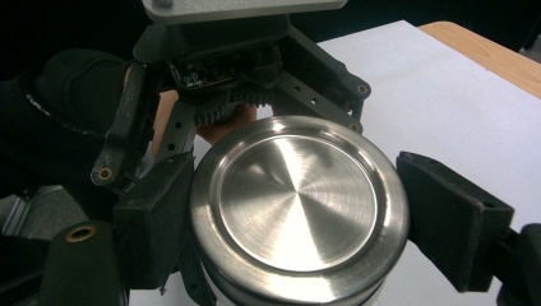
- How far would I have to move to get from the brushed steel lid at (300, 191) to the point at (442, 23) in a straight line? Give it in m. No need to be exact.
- About 0.60 meters.
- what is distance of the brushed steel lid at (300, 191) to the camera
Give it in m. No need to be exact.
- Depth: 0.09 meters.
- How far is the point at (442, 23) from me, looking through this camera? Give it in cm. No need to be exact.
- Somewhere near 52 centimeters.
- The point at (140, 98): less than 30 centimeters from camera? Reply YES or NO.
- YES.
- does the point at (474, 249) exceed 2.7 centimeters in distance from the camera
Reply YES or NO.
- YES.
